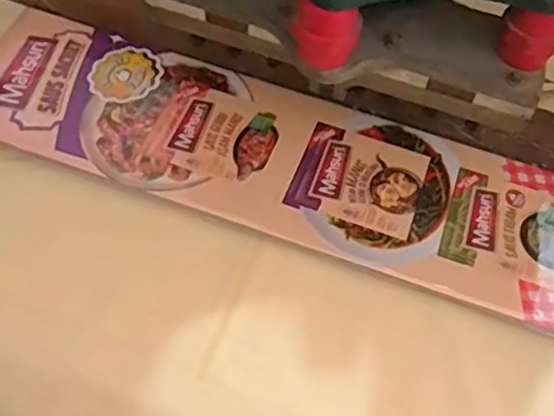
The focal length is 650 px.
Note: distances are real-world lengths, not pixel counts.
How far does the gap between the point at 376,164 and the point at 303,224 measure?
7.3 cm

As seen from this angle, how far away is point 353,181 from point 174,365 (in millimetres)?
169

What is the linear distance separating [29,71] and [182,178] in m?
0.15

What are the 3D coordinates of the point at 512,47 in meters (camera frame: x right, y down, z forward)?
(0.139, -0.095, 0.371)

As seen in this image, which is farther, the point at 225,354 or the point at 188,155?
the point at 188,155

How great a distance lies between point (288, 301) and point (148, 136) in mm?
157

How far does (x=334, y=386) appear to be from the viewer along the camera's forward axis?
39.5cm

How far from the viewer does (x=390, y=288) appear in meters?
0.42

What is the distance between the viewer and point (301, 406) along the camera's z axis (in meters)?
0.39

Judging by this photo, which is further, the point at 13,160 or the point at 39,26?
the point at 39,26

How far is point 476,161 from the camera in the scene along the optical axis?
0.47 meters

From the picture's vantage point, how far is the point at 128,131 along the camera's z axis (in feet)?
1.55

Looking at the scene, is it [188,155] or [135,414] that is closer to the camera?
[135,414]

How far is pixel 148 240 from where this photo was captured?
43.2 cm

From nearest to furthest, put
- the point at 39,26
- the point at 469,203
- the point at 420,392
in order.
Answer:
1. the point at 420,392
2. the point at 469,203
3. the point at 39,26

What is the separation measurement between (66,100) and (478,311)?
326mm

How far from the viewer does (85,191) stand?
0.45 metres

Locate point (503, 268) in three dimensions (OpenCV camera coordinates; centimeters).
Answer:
(14.9, 3.9, 42.3)

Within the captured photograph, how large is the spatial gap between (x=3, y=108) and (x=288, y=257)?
0.23m

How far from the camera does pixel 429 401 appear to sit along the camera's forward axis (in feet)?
1.27

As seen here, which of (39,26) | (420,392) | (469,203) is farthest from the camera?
(39,26)

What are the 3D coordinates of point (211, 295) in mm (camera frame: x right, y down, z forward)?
(-40, 54, 419)

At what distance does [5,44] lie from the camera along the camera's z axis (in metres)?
0.52
